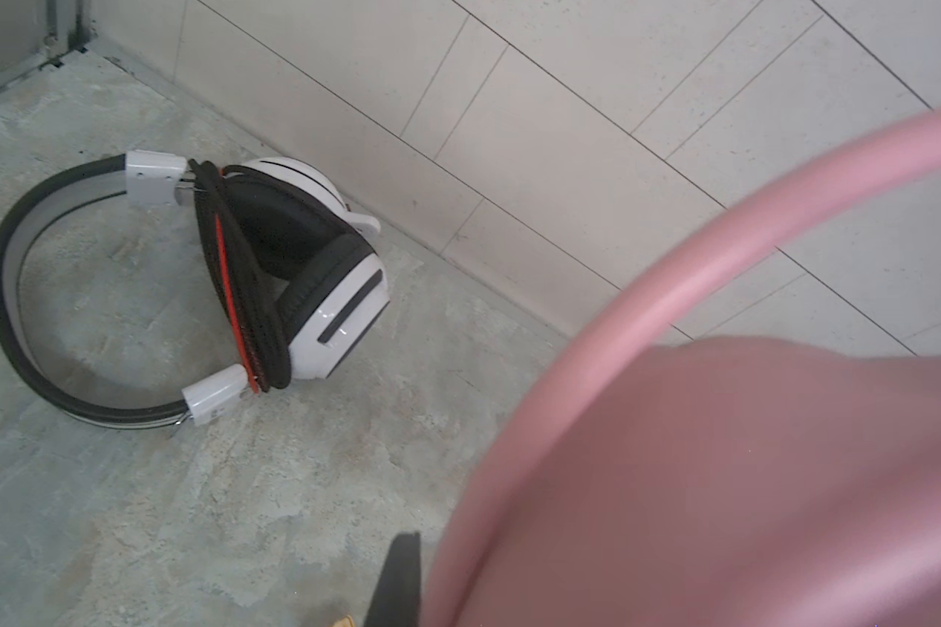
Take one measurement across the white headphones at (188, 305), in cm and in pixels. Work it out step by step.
Actual size ≈ 15.8 cm
Opposite edges: (177, 156), (197, 422)
Size in pixels = √((197 - 177)² + (422 - 156)²) = 267 px
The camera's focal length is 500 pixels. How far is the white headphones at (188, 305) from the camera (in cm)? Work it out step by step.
Depth = focal length · actual size / size in pixels = 500 · 15.8 / 267 = 29.6 cm
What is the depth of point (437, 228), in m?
0.525
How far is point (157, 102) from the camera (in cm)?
43.8
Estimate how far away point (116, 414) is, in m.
0.268
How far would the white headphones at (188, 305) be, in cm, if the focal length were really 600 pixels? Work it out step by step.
Depth = focal length · actual size / size in pixels = 600 · 15.8 / 267 = 35.5 cm
